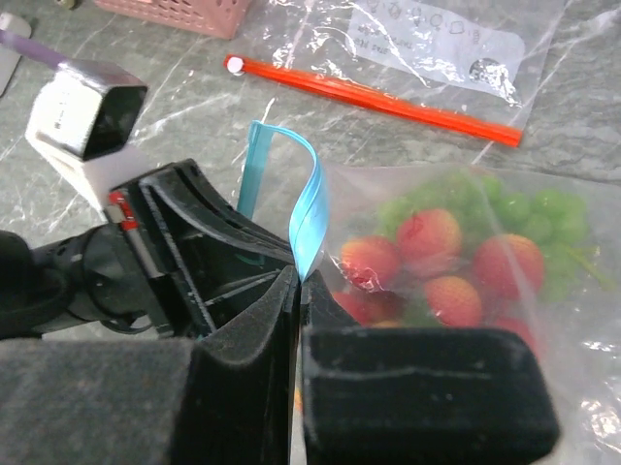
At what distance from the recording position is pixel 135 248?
19.6 centimetres

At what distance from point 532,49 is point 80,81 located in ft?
0.968

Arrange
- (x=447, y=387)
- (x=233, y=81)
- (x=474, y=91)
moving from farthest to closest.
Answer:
(x=233, y=81), (x=474, y=91), (x=447, y=387)

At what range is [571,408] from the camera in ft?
0.767

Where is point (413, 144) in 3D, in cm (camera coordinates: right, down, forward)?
(7.4, -6.6, 29.5)

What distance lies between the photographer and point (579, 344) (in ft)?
0.783

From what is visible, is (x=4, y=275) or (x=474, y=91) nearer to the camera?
(x=4, y=275)

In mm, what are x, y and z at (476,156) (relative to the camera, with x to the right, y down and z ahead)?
(117, -54, 279)

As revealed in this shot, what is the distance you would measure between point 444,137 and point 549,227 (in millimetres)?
97

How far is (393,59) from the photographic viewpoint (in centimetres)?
31.3

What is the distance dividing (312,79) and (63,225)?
29.9cm

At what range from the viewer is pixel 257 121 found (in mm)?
336

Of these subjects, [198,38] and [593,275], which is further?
[198,38]

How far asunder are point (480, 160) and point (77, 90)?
0.826 feet

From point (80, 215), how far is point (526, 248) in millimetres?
412

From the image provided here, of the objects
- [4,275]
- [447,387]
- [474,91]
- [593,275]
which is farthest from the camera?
[474,91]

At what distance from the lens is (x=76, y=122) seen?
0.570ft

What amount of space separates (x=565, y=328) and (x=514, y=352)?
0.248 meters

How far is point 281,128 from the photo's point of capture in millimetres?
323

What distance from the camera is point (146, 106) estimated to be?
15.36 inches

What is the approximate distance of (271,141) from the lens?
0.335 m

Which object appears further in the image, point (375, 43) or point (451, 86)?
point (375, 43)

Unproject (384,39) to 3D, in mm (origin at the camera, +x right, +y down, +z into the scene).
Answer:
(56, -160, 319)
